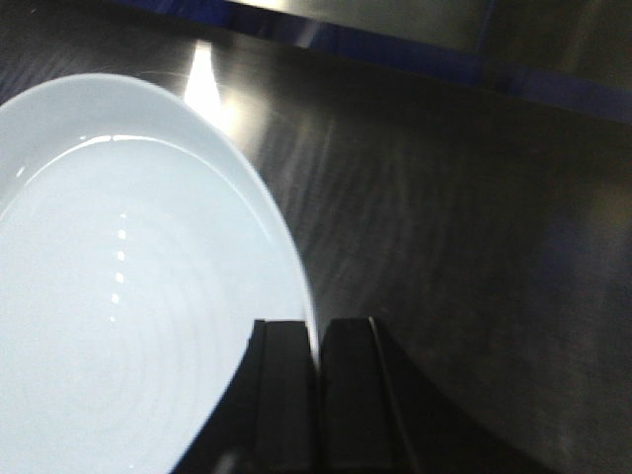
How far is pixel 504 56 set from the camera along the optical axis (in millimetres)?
265

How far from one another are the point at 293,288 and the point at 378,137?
0.608 ft

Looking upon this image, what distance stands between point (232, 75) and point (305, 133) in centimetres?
7.3

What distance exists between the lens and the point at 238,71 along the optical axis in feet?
1.108

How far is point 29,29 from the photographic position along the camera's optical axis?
38.7 cm

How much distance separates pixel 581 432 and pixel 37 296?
0.760 ft

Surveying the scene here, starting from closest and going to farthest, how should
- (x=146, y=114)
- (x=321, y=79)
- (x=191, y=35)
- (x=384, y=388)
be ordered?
(x=384, y=388), (x=146, y=114), (x=321, y=79), (x=191, y=35)

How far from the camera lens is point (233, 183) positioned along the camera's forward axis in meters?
0.147

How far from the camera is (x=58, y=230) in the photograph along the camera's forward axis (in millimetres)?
169

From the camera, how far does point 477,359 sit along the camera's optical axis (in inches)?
9.54

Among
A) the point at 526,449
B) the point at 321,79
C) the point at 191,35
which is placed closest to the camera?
the point at 526,449

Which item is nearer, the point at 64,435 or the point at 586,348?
the point at 64,435

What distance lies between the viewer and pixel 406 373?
91mm

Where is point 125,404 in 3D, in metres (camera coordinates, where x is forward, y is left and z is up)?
(0.156, 0.060, -0.058)

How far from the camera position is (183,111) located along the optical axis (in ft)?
0.470

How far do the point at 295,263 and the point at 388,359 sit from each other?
0.050 m

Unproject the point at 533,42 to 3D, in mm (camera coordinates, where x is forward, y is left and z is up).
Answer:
(248, -109, 89)

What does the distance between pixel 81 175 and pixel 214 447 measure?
4.87 inches

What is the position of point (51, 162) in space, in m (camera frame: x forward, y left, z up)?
(0.170, 0.091, 0.020)

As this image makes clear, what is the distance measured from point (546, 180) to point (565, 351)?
3.75 inches

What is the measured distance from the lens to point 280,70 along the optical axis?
13.08 inches

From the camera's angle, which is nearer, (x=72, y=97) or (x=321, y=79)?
(x=72, y=97)

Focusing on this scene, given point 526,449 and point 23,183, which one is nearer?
point 23,183
